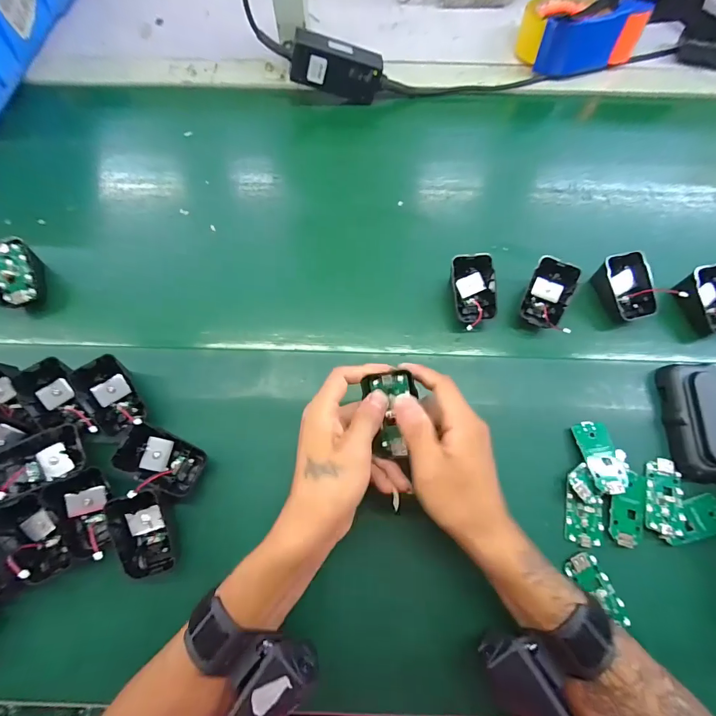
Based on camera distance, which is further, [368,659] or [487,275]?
[487,275]

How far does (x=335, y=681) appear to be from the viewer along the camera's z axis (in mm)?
291

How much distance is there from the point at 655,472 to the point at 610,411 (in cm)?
6.3

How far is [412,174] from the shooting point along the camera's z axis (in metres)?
0.687

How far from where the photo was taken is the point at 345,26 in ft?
1.940

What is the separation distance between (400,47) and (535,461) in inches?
24.80

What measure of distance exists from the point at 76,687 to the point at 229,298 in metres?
0.504

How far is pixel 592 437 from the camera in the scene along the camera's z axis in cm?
35.3

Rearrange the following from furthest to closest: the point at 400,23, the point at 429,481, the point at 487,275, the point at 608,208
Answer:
the point at 400,23, the point at 608,208, the point at 487,275, the point at 429,481

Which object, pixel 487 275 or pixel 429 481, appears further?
pixel 487 275

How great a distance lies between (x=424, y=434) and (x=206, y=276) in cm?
48.9

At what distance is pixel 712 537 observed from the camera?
33.0 cm

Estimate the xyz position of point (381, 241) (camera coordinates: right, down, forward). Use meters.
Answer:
(0.047, -0.228, 0.742)

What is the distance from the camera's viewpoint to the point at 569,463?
1.154 ft

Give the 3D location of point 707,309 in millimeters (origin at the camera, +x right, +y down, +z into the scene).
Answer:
(369, -51, 400)

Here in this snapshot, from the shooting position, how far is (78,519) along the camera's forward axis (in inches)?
12.64

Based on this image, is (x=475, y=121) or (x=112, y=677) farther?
(x=475, y=121)

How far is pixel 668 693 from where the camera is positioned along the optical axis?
0.248 m

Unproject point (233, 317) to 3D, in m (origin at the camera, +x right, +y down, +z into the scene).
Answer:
(-0.216, -0.071, 0.658)

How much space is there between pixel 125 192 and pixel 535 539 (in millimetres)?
599

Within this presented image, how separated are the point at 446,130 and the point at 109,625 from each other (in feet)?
2.496

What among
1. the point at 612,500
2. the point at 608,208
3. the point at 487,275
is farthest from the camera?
the point at 608,208

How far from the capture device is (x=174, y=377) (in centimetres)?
38.2
